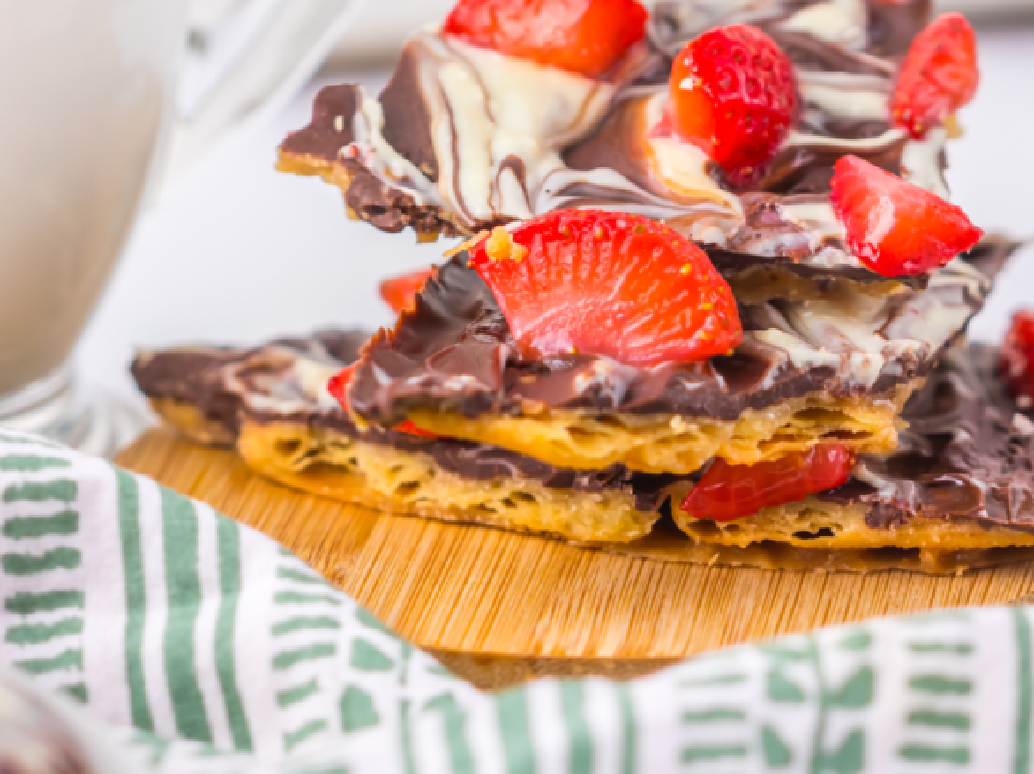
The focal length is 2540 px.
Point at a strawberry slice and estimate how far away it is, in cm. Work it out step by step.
Pixel: (606, 288)
Opposite edges: (468, 256), (740, 323)
Size in pixels = √((740 − 468)² + (323 − 256)²) = 280 px
Actual size ≈ 3.0 cm
Depth = focal length × actual size / size in pixels = 2540 × 3.0 / 280 = 27.2 cm
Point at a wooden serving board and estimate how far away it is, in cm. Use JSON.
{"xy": [570, 586], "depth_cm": 28.6}
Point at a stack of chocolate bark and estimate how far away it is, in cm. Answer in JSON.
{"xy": [678, 297], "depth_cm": 27.5}
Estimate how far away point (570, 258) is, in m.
0.276
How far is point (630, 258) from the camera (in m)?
0.274
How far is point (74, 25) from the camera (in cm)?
29.3
